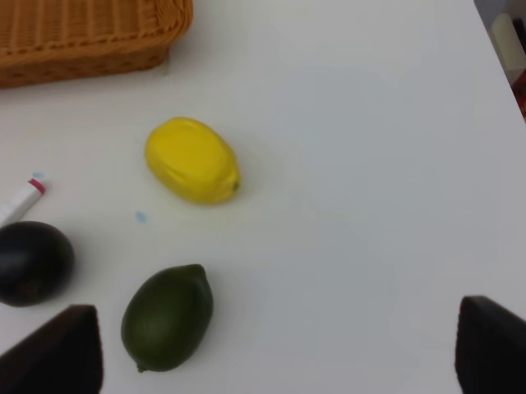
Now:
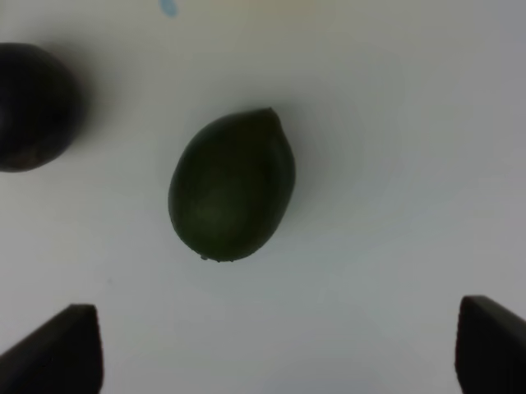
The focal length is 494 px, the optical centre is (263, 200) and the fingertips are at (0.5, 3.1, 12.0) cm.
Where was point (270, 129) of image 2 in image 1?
[197, 271]
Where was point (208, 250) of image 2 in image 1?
[145, 358]
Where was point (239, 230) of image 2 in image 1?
[170, 338]
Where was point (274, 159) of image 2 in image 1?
[197, 286]
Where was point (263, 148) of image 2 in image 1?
[190, 279]
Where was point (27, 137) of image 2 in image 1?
[37, 269]
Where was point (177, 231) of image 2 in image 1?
[124, 346]
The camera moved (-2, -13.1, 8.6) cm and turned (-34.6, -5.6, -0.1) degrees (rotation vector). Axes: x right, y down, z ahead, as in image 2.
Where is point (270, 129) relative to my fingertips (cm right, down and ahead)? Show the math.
In image 1: (197, 271)
Lens distortion: small
Corrected for the turn = (197, 271) rotated by (34.6, 5.6, 0.1) degrees = (243, -45)
Parallax in y = -45 - 129 = -174 px
Pixels from centre = -45 - 200 = -245 px
Depth = (focal length · move down - pixels from centre · move ahead) / parallax = (494 · (-13.1) - (-245) · 8.6) / (-174) = (-6471.4 - (-2107)) / (-174) = -4364.4 / (-174) = 25.1 cm
Right of the camera = (x - centre x) · depth / focal length = (270 - 263) · 25.1 / 494 = 0.4 cm
Down from the camera = (y - centre y) · depth / focal length = (129 - 200) · 25.1 / 494 = -3.6 cm
Offset = (right, down, depth) - fingertips = (0.4, -3.6, 25.1) - (0.5, 3.1, 12.0) = (-0.1, -6.7, 13.1) cm
If I closed now, would that point be between the fingertips? no
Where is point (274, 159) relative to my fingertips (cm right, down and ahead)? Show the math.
In image 1: (197, 286)
Lens distortion: small
Corrected for the turn = (197, 286) rotated by (34.6, 5.6, 0.1) degrees = (244, -27)
Parallax in y = -27 - 159 = -186 px
Pixels from centre = -27 - 200 = -227 px
Depth = (focal length · move down - pixels from centre · move ahead) / parallax = (494 · (-13.1) - (-227) · 8.6) / (-186) = (-6471.4 - (-1952.2)) / (-186) = -4519.2 / (-186) = 24.3 cm
Right of the camera = (x - centre x) · depth / focal length = (274 - 263) · 24.3 / 494 = 0.5 cm
Down from the camera = (y - centre y) · depth / focal length = (159 - 200) · 24.3 / 494 = -2.0 cm
Offset = (right, down, depth) - fingertips = (0.5, -2.0, 24.3) - (0.5, 3.1, 12.0) = (0.0, -5.1, 12.3) cm
If I closed now, would that point be between the fingertips? no
